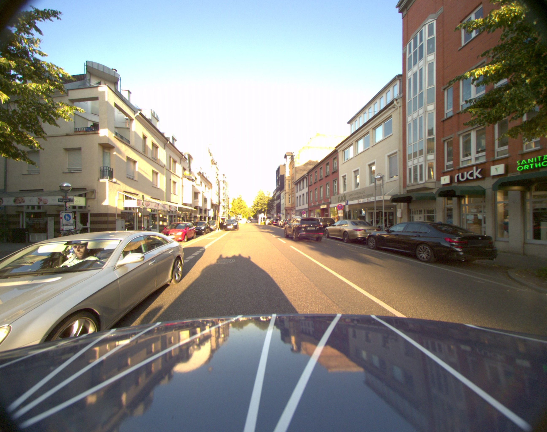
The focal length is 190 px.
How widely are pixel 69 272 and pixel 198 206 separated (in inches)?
1343

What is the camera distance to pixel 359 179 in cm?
1860

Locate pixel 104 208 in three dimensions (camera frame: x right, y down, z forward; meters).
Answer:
(-11.20, -0.65, 12.68)

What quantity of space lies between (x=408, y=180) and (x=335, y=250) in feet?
24.2

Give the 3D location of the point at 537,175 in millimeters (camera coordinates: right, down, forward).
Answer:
(9767, -1589, 7129)

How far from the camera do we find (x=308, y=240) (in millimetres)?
13943

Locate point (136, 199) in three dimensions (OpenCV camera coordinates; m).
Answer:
(-10.27, -1.38, 14.33)

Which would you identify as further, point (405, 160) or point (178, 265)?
point (405, 160)

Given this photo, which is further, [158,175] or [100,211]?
[158,175]

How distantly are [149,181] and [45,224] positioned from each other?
7.49 meters

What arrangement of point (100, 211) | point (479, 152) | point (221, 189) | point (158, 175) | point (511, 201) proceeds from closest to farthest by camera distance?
point (511, 201) → point (479, 152) → point (100, 211) → point (158, 175) → point (221, 189)

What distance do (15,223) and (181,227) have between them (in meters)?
11.4

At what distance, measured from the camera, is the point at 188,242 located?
588 inches

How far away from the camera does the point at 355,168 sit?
1924cm

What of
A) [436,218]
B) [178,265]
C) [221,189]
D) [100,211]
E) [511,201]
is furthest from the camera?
[221,189]

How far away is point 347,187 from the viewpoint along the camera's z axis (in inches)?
825

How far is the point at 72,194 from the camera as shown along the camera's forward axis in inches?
476

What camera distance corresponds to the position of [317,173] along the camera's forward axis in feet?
98.9

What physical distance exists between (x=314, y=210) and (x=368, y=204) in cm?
1494

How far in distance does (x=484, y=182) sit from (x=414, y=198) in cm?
271

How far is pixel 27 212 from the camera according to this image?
13823 mm

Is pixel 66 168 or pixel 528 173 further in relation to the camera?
pixel 66 168

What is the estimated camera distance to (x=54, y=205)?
11.7 m
